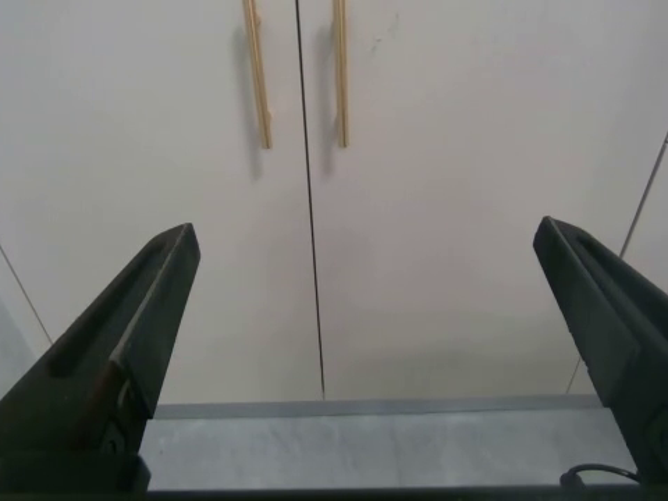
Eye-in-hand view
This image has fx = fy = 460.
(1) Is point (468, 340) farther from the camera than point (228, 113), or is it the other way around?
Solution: point (468, 340)
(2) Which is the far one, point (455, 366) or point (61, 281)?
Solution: point (455, 366)
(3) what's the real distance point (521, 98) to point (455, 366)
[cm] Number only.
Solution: 39.1
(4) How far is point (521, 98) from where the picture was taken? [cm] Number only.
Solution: 44.9
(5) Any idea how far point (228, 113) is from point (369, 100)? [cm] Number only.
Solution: 14.0
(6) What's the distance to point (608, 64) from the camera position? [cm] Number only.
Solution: 43.1
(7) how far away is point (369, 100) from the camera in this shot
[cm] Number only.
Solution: 44.9
